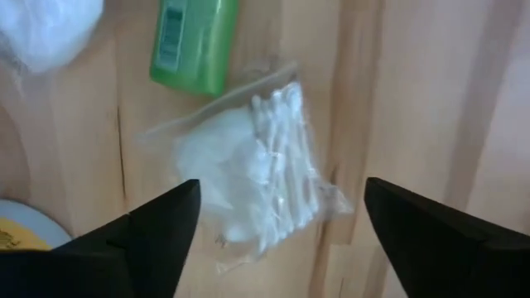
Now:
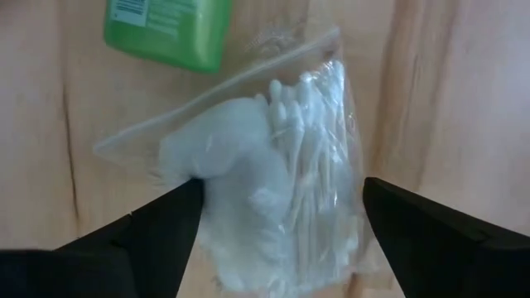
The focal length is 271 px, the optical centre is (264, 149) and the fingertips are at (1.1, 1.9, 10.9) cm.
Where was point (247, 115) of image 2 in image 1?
[237, 119]
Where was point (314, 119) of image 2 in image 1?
[282, 120]
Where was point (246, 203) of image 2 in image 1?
[239, 178]
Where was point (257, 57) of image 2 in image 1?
[244, 81]
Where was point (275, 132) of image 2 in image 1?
[257, 130]
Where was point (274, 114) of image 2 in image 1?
[256, 118]
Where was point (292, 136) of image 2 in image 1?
[268, 133]
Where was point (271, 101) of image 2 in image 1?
[253, 109]
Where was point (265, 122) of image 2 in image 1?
[250, 124]
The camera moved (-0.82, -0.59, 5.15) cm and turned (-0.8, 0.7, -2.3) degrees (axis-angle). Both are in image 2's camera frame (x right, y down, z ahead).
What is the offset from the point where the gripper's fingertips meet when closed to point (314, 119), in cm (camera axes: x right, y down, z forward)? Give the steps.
In image 1: (282, 120)
Lens distortion: small
Without the rotation = (282, 120) rotated by (0.8, -0.7, 2.3) degrees = (280, 117)
Shift in x = 280 - 314 = -34 px
Pixels from centre = 280 - 264 = 16 px
Depth = (focal length * move right - pixels from centre * move ahead) / shift = (271 * (-0.82) - 16 * 5.15) / (-34) = (-222.22 - 82.4) / (-34) = -304.62 / (-34) = 9.0 cm
Right of the camera = (x - centre x) * depth / focal length = (314 - 264) * 9.0 / 271 = 1.7 cm
Down from the camera = (y - centre y) * depth / focal length = (119 - 149) * 9.0 / 271 = -1.0 cm
From the fingertips = (right, down, depth) - fingertips = (1.7, -1.0, 9.0) - (1.1, 1.9, 10.9) = (0.6, -2.9, -1.9) cm
Would closing now pinch that exact spot? no
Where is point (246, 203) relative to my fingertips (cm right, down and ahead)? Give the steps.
In image 1: (239, 178)
Lens distortion: small
Without the rotation = (239, 178) rotated by (0.8, -0.7, 2.3) degrees = (235, 173)
Shift in y = 173 - 203 = -30 px
Pixels from centre = 173 - 149 = 24 px
Depth = (focal length * move down - pixels from centre * move ahead) / shift = (271 * (-0.59) - 24 * 5.15) / (-30) = (-159.89 - 123.6) / (-30) = -283.49 / (-30) = 9.4 cm
Right of the camera = (x - centre x) * depth / focal length = (246 - 264) * 9.4 / 271 = -0.6 cm
Down from the camera = (y - centre y) * depth / focal length = (203 - 149) * 9.4 / 271 = 1.9 cm
From the fingertips = (right, down, depth) - fingertips = (-0.6, 1.9, 9.4) - (1.1, 1.9, 10.9) = (-1.7, 0.0, -1.5) cm
Would closing now pinch that exact spot? yes
